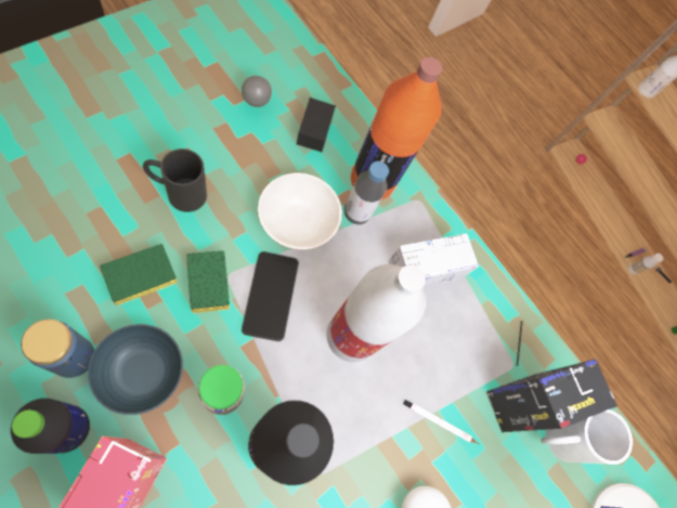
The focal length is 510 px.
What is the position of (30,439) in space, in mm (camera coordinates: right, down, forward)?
(-364, 219, 605)

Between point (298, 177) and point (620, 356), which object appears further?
point (620, 356)

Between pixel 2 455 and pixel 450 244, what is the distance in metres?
0.729

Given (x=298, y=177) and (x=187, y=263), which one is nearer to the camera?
(x=187, y=263)

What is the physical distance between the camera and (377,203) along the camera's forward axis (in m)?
0.858

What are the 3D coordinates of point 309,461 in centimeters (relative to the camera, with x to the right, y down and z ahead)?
(-3.0, 21.0, 51.7)

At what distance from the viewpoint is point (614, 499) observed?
82.2 centimetres

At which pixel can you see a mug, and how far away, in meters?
(601,439), 0.830 meters

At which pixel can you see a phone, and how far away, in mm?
[270, 297], 841 mm

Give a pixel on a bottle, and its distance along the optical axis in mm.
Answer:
[402, 124], 737 mm

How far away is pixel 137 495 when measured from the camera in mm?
622

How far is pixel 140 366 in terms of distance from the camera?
77.1 cm

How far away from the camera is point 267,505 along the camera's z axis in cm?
74.1

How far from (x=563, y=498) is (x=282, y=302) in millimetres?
552

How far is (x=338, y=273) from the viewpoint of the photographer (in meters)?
0.887

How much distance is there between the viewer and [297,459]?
0.507m

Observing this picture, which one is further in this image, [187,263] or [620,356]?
[620,356]

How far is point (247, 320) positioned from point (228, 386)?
0.477 ft

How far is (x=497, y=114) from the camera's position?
2.001 metres

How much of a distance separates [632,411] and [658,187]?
29.33 inches
